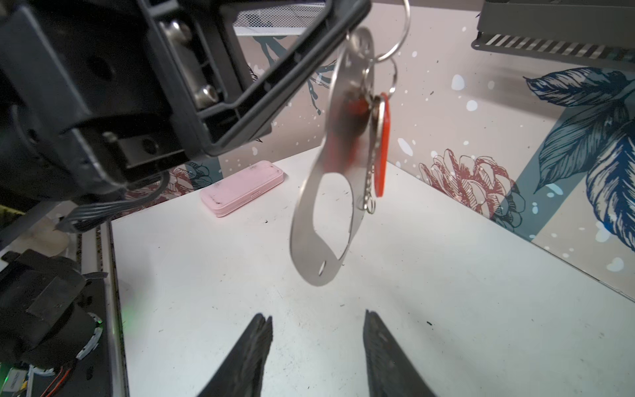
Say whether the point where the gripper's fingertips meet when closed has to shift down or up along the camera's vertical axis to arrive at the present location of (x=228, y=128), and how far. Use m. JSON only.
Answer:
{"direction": "up", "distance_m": 0.076}

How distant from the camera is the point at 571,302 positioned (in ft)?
1.276

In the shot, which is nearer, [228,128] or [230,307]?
[228,128]

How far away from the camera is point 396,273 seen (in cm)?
41.8

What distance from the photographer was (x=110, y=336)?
31.8 cm

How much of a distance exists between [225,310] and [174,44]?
36.8 cm

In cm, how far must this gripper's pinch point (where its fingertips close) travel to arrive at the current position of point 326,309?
29.8

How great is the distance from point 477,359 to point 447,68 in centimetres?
56.2

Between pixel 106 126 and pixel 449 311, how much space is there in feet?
1.515

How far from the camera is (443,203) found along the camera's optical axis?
57.5cm

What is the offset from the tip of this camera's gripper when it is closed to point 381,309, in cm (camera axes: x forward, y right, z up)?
(27.3, 10.7, -12.6)

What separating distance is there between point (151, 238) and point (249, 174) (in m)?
0.246

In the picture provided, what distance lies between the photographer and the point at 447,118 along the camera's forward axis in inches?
22.82

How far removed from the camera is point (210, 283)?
0.389 m

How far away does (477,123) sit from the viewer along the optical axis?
1.746 ft

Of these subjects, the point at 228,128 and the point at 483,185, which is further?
the point at 483,185

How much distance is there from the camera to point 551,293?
40.0 centimetres

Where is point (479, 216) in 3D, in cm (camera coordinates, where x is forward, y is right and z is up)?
(54.3, 39.7, -5.0)

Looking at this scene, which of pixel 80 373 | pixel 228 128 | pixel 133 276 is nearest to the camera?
pixel 228 128

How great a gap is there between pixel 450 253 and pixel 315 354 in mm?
327

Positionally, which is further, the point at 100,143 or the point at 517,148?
the point at 517,148

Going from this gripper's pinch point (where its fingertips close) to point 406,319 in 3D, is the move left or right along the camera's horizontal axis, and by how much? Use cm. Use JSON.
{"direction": "right", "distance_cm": 14.5}

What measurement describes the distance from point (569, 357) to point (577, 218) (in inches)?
10.48

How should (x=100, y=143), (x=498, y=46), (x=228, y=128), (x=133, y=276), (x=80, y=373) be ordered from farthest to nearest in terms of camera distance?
1. (x=133, y=276)
2. (x=498, y=46)
3. (x=80, y=373)
4. (x=228, y=128)
5. (x=100, y=143)

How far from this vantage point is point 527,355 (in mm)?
326

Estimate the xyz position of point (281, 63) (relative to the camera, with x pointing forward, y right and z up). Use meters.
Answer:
(0.086, -0.013, 0.047)

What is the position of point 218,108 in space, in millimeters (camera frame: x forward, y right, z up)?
(86, -38, 31)
